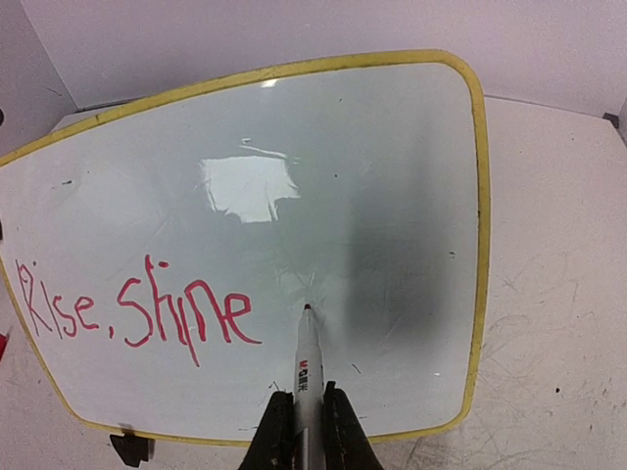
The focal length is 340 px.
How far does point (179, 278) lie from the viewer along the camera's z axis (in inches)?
6.14

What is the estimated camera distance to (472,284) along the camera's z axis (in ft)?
0.479

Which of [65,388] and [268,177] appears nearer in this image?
[268,177]

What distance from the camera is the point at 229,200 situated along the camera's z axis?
0.466 ft

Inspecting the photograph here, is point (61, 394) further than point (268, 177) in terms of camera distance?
Yes

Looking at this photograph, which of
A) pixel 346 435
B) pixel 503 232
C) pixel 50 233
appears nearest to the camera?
pixel 346 435

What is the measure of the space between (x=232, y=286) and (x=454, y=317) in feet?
0.355

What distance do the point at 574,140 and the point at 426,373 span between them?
1.338 feet

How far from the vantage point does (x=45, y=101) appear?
23.56 inches

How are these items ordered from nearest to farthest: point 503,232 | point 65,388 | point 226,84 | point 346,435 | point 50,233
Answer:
point 346,435 < point 226,84 < point 50,233 < point 65,388 < point 503,232

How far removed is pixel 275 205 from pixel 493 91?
0.486 metres

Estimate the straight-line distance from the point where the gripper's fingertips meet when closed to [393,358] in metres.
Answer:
0.080

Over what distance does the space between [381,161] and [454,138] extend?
3.3 cm

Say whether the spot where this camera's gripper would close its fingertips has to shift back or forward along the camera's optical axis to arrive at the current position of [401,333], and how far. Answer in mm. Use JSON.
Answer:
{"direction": "forward", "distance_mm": 62}

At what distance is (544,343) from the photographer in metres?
0.219

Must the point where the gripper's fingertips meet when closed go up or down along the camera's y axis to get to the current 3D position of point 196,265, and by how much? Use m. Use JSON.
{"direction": "up", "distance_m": 0.038}

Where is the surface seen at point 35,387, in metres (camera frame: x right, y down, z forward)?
(-0.284, 0.158, 0.252)

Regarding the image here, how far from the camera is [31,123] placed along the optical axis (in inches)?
22.64

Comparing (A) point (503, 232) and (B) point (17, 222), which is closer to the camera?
(B) point (17, 222)

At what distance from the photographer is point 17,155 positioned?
0.142m

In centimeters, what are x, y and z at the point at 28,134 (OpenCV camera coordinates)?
(-63.7, -23.7, 57.3)

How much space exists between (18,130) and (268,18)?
0.605 meters

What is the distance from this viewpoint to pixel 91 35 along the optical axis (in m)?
0.512

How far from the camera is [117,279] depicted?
15.9cm

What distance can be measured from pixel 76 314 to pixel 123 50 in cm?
60.3

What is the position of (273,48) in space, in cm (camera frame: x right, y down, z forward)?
(-5.2, -30.8, 49.1)

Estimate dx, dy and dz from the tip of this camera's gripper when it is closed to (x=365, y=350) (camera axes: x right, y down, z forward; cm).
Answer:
(2.8, 0.5, 6.7)
